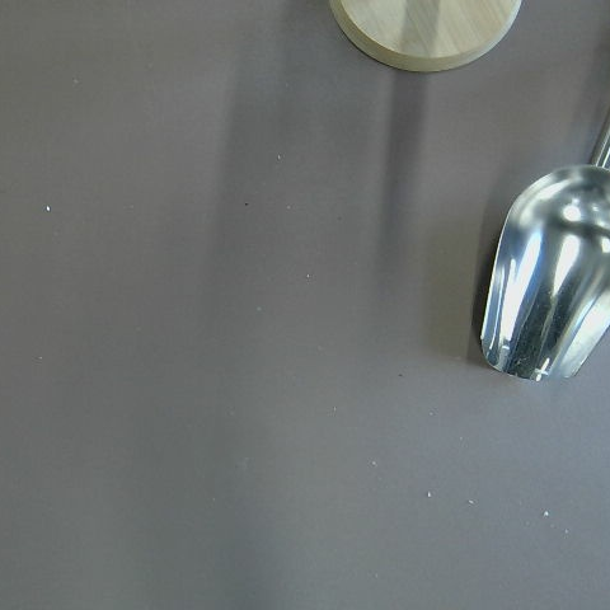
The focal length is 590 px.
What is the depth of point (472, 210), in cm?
42.9
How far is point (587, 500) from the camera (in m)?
0.402
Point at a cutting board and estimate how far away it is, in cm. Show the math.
Location: (409, 34)
Edges: (347, 35), (503, 35)
Size in the image = 503 − 347 = 156 px
Actual size ≈ 11.6 cm
Distance = focal length × actual size ÷ size in the image = 590 × 11.6 ÷ 156 = 43.9 cm
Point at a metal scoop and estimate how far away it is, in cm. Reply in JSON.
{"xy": [576, 244], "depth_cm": 40.0}
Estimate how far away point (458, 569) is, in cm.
39.9
